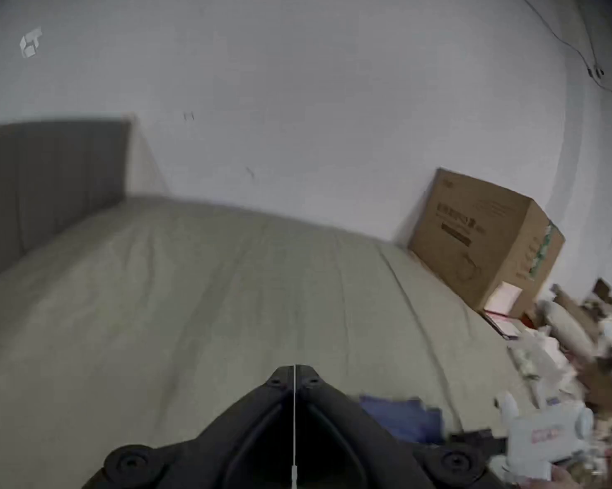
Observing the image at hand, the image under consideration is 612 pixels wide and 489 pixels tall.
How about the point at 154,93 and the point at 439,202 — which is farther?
the point at 439,202

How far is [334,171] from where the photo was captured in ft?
3.494

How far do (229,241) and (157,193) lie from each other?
22.58 inches

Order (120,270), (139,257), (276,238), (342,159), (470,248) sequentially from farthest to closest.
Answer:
(342,159), (470,248), (276,238), (139,257), (120,270)

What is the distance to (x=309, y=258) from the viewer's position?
68.7 cm

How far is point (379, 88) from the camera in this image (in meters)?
0.926

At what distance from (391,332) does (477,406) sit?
0.844ft

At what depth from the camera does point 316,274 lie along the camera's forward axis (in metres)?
0.607

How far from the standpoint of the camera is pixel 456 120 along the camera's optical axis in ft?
3.346

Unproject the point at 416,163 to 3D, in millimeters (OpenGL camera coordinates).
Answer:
(569, 431, -1104)

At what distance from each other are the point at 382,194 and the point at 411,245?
0.355m

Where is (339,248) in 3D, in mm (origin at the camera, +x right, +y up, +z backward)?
(120, -13, -852)

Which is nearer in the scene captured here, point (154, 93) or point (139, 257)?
point (139, 257)

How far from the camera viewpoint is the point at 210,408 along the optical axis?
215 millimetres

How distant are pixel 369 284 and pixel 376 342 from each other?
0.244 metres

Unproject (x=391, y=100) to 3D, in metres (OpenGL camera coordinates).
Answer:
(0.410, 0.694, -0.956)

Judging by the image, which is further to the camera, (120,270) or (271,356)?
(120,270)

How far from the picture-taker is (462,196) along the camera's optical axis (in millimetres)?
961

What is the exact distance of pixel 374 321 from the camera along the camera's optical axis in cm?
48.7

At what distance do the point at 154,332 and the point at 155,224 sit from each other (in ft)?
1.475

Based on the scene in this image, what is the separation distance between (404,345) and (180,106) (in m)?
1.171

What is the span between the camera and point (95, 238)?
44.8cm

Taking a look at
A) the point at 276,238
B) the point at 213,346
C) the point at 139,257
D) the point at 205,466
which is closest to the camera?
the point at 205,466
